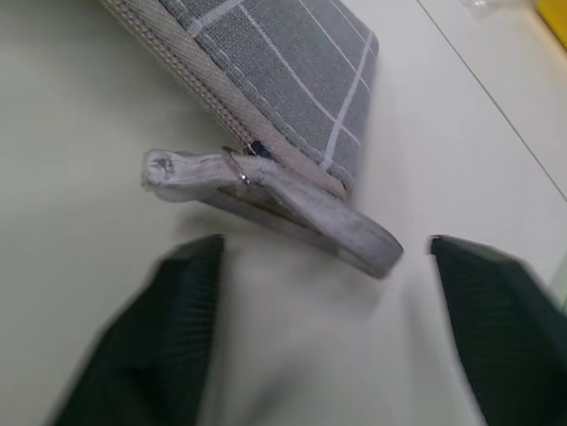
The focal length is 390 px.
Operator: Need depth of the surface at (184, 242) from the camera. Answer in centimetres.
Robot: 9 centimetres
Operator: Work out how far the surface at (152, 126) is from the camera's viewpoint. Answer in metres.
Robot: 0.10 metres
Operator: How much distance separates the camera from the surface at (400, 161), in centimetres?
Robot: 15 centimetres
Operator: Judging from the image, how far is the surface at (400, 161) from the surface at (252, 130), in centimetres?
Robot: 8 centimetres
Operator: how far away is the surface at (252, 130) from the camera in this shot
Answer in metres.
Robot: 0.10 metres
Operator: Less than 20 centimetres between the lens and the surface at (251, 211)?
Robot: Yes
